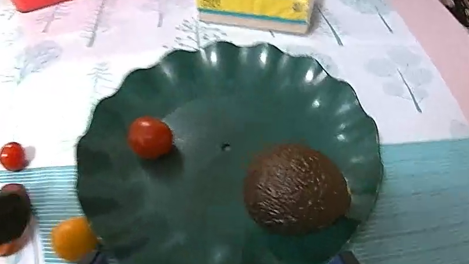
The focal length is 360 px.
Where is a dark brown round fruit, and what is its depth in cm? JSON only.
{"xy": [295, 191], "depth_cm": 20.2}
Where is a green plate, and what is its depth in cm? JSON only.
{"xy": [173, 217], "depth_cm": 25.4}
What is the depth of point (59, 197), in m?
0.276
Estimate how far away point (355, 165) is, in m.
0.252
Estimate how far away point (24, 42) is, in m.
0.432
